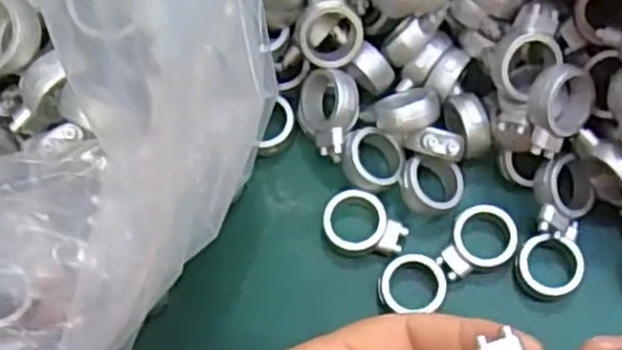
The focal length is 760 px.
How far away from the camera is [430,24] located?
0.306m

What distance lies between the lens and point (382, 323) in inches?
9.22

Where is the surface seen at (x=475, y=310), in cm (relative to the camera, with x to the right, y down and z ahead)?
(6.7, 5.5, 30.2)

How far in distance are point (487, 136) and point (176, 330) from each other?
0.486 feet

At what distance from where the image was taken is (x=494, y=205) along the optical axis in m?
0.306

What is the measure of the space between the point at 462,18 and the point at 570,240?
3.93 inches

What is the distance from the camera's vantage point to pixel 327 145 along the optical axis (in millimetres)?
310

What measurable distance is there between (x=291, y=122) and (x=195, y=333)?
0.314 feet

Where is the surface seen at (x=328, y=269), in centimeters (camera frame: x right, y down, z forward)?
(0.8, 3.9, 31.0)

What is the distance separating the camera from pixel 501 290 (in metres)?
0.302

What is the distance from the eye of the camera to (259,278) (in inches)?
12.28

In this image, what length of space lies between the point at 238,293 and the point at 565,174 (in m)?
0.144

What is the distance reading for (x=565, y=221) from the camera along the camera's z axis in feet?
0.960

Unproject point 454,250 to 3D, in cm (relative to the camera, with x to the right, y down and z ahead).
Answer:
(5.8, 3.1, 30.1)

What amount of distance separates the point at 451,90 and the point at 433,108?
1.5cm

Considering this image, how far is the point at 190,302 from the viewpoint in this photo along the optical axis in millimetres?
309

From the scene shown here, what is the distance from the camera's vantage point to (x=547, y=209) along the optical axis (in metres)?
0.292
